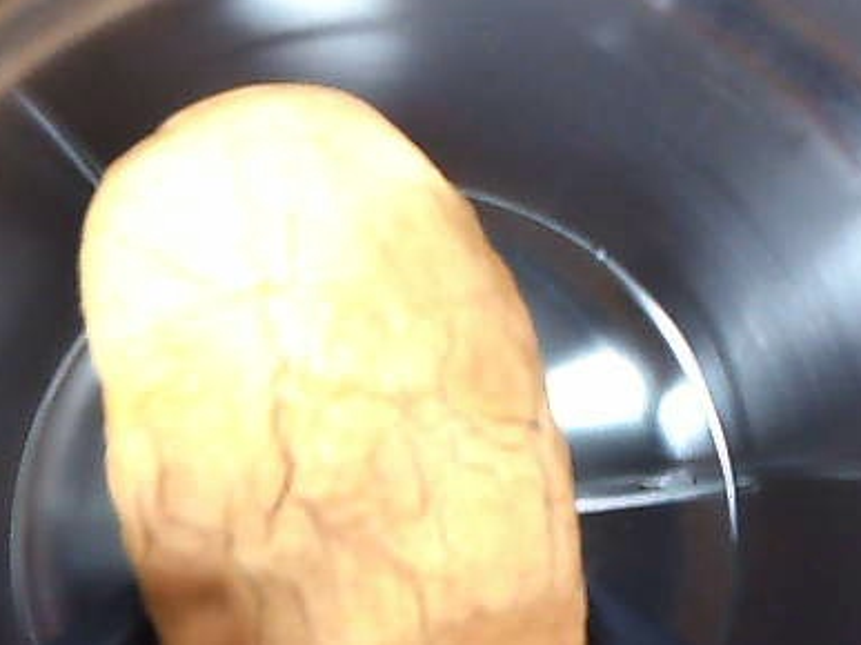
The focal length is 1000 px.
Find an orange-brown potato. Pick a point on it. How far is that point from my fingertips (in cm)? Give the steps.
Where the fingertips would meet: at (366, 611), depth ≈ 12.3 cm
Orange-brown potato: at (330, 485), depth ≈ 9.5 cm
Ahead = object depth - fingertip depth = 9.5 - 12.3 = -2.8 cm
Right of the fingertips ≈ -0.4 cm
Down from the fingertips ≈ -1.9 cm
Straight-line distance = sqrt(ahead^2 + right^2 + down^2) = sqrt((-2.8)^2 + (-0.4)^2 + (-1.9)^2) = 3.4 cm
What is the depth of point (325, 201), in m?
0.105
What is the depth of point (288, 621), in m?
0.095
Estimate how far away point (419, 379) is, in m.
0.099
